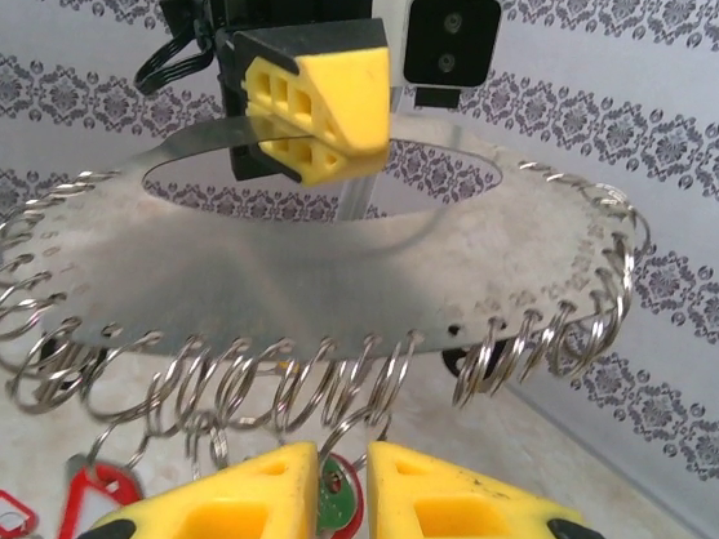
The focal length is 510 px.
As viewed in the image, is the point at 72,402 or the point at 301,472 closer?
the point at 301,472

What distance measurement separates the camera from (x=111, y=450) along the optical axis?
39.8 cm

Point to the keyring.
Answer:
(315, 283)

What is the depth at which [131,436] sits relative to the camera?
416mm

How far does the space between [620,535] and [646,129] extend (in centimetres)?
43.1

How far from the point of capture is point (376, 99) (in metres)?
0.175

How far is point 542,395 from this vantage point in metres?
0.674

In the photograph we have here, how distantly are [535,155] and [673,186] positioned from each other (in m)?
0.177

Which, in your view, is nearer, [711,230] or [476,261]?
[476,261]

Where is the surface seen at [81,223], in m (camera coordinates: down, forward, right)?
(-0.012, 0.133, -0.075)

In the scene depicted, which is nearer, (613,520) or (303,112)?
(303,112)

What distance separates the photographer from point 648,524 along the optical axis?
1.657ft

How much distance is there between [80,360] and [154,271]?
0.026m

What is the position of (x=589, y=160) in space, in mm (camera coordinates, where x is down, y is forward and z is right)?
(-135, 635, 283)

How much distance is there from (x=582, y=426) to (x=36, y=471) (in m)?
0.583

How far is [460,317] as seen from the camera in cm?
11.5

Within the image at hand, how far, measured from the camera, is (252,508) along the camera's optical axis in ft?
0.228

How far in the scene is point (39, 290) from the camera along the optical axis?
0.114m
